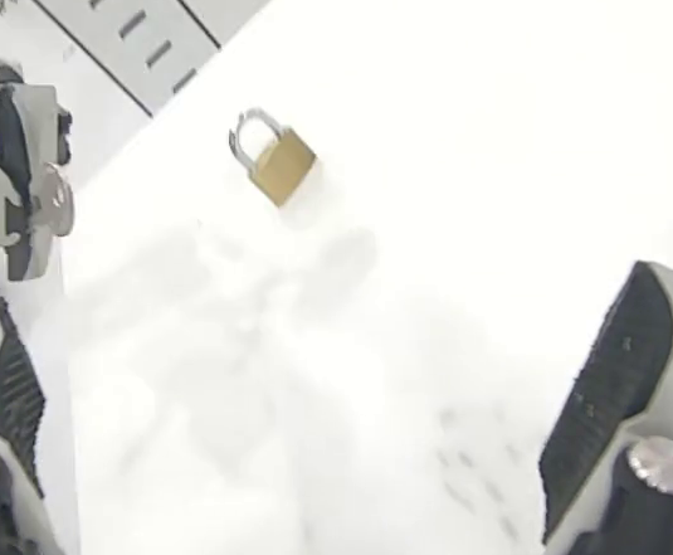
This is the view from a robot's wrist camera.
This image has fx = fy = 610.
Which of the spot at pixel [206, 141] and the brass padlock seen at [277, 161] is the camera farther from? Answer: spot at pixel [206, 141]
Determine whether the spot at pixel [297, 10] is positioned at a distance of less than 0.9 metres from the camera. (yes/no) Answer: yes
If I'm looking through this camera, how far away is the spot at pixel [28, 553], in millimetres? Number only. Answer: 71
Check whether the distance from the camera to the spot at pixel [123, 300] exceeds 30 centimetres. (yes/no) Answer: yes
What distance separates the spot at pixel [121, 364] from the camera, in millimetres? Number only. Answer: 411
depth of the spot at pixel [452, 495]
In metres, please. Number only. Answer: 0.231
